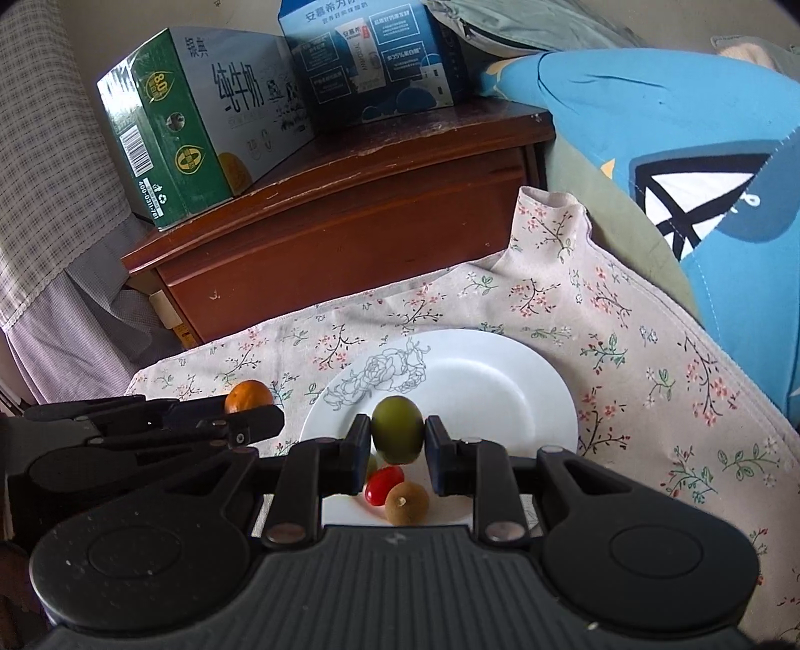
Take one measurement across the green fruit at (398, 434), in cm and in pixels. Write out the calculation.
Physical span ≈ 2.6 cm
Edges: (398, 395), (398, 464)
Apparent span = 464 - 395 = 69 px
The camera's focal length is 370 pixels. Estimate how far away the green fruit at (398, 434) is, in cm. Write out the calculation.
Depth = focal length · physical span / apparent span = 370 · 2.6 / 69 = 13.9 cm
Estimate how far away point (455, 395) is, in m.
0.285
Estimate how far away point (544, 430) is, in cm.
23.2
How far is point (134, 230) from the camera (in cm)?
58.2
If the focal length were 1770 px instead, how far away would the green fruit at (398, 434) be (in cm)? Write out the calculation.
Depth = focal length · physical span / apparent span = 1770 · 2.6 / 69 = 66.7 cm
